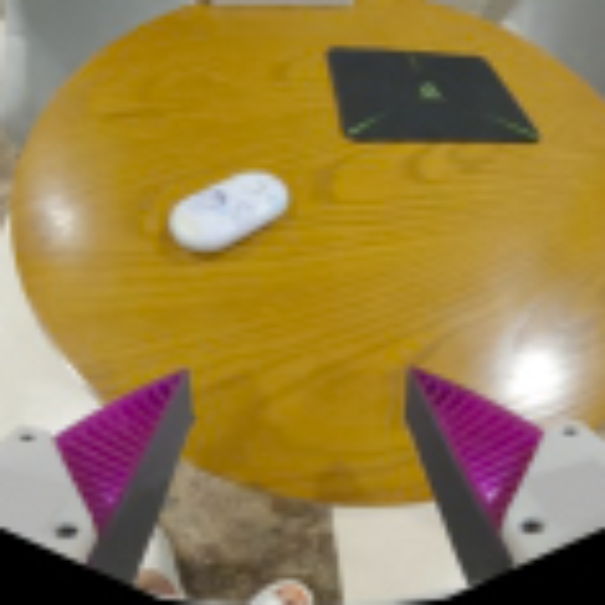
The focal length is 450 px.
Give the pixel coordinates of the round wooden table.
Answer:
[397, 279]
